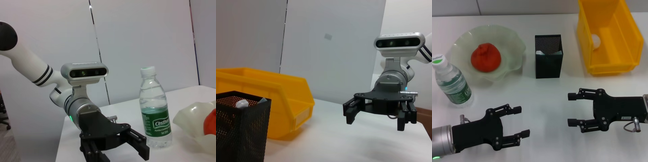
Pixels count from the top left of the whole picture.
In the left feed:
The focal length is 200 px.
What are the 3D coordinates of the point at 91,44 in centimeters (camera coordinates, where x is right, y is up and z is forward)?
(-7.7, 15.1, 82.4)

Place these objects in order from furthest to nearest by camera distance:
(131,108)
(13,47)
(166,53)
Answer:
(166,53) → (131,108) → (13,47)

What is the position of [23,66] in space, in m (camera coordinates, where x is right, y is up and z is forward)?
(-0.211, 0.037, 0.502)

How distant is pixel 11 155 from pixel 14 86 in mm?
1453

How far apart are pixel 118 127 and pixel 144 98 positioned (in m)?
0.130

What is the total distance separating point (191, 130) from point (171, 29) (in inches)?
20.22

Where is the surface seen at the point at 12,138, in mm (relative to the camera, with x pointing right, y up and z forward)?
(-1143, -671, 2409)

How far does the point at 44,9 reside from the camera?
783 millimetres

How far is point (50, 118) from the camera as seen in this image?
84.4 cm

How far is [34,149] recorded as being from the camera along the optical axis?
854 millimetres

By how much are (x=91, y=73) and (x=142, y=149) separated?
168mm

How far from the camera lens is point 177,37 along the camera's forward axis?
860 mm

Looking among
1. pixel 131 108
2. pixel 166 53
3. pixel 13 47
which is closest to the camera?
pixel 13 47

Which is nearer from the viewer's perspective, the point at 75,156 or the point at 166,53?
the point at 75,156

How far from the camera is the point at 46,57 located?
81.3 centimetres

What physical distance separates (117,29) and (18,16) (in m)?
0.380

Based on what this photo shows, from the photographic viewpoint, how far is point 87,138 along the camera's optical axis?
0.987 feet

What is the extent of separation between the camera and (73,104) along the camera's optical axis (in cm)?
42.7

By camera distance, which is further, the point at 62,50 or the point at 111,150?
the point at 62,50

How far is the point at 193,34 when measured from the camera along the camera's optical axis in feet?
2.836

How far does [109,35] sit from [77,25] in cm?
13.4

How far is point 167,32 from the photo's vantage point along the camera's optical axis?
0.852 metres

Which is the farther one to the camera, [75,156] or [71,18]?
[71,18]
